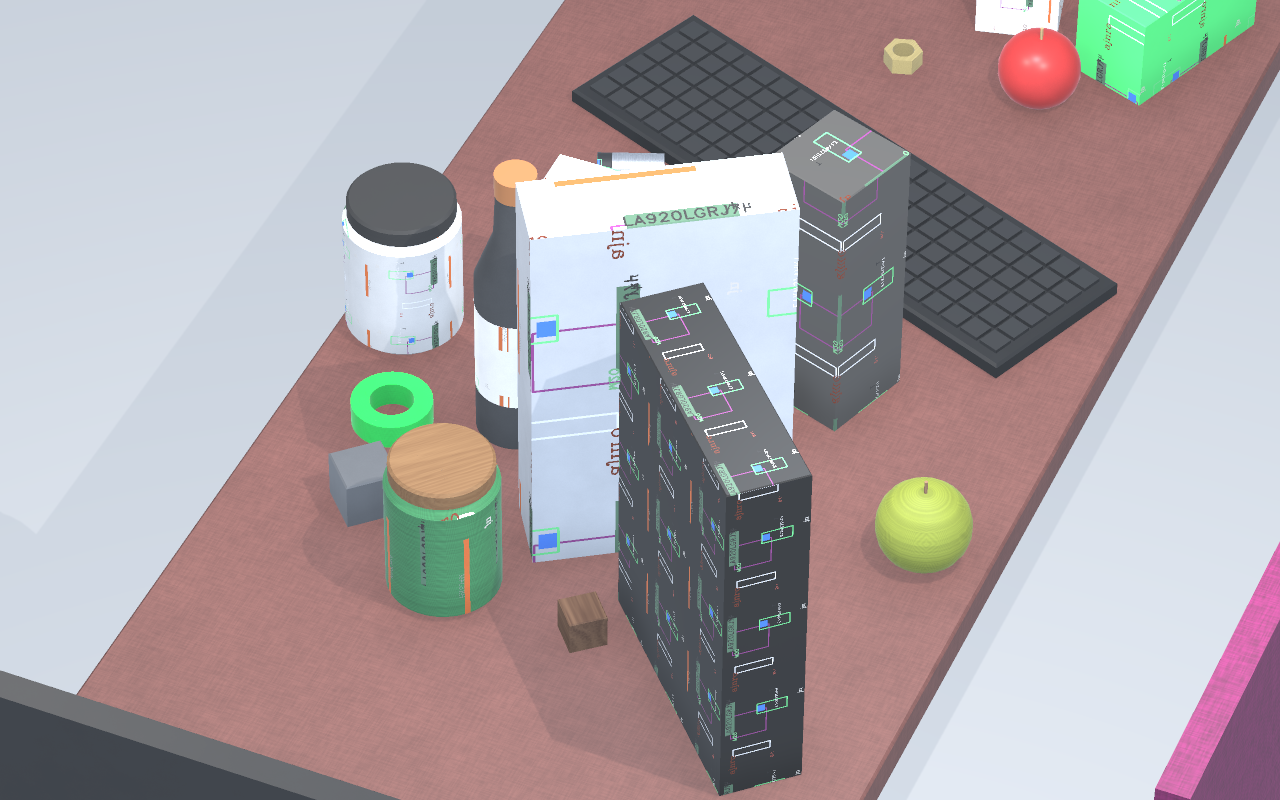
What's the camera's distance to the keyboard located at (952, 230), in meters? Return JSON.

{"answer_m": 4.29}

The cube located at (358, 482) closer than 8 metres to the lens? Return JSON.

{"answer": true}

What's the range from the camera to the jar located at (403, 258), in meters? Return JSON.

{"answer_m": 4.14}

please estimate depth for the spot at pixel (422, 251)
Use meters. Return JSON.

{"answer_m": 4.14}

